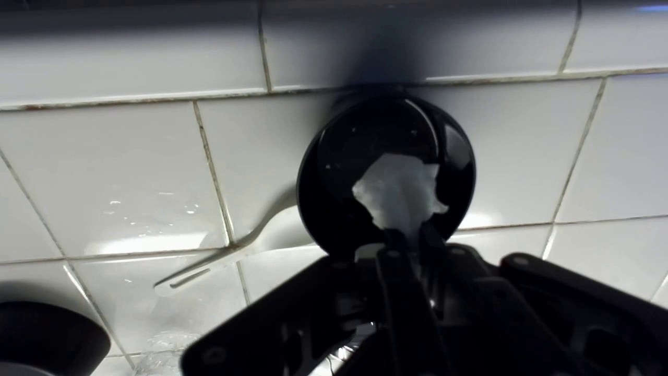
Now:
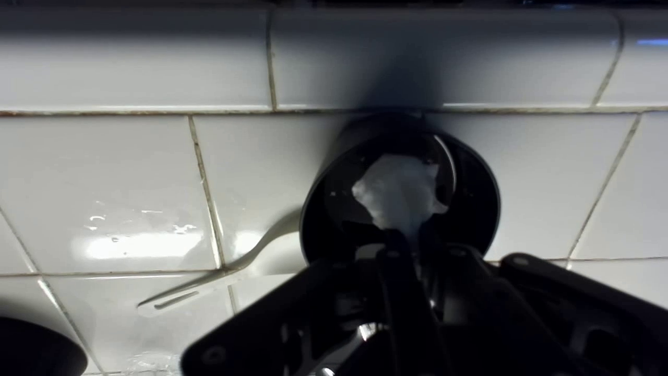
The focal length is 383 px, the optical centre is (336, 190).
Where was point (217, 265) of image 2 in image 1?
[226, 243]
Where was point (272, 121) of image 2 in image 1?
[268, 102]
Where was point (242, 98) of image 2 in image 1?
[240, 82]
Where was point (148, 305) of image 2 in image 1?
[164, 285]
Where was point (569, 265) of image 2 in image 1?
[554, 229]
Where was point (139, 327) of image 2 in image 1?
[157, 306]
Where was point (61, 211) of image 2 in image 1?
[83, 196]
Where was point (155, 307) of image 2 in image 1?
[171, 286]
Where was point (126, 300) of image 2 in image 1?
[143, 280]
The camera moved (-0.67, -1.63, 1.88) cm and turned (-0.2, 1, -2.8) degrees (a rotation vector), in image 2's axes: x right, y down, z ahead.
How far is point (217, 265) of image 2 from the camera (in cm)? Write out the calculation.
Match in image 1: (226, 243)
Lens distortion: small
Corrected for the turn = (226, 243) rotated by (0.2, -1, 2.8) degrees = (216, 236)
Parallax in y = 236 - 265 = -29 px
Pixels from centre = 236 - 190 = 46 px
Depth = (focal length · move down - pixels from centre · move ahead) / parallax = (383 · (-1.63) - 46 · 1.88) / (-29) = (-624.29 - 86.48) / (-29) = -710.77 / (-29) = 24.5 cm
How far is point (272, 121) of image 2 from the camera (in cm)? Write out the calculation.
Match in image 1: (268, 102)
Lens distortion: small
Corrected for the turn = (268, 102) rotated by (0.2, -1, 2.8) degrees = (265, 97)
Parallax in y = 97 - 121 = -24 px
Pixels from centre = 97 - 190 = -93 px
Depth = (focal length · move down - pixels from centre · move ahead) / parallax = (383 · (-1.63) - (-93) · 1.88) / (-24) = (-624.29 - (-174.84)) / (-24) = -449.45 / (-24) = 18.7 cm
